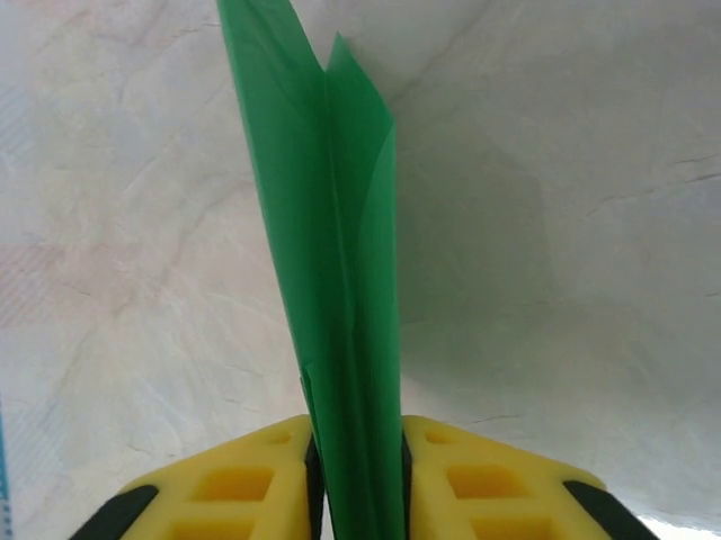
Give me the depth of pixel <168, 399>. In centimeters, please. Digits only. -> 23.9
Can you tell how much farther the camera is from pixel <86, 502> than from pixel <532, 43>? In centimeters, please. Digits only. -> 18.8
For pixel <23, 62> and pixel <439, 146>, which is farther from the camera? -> pixel <23, 62>
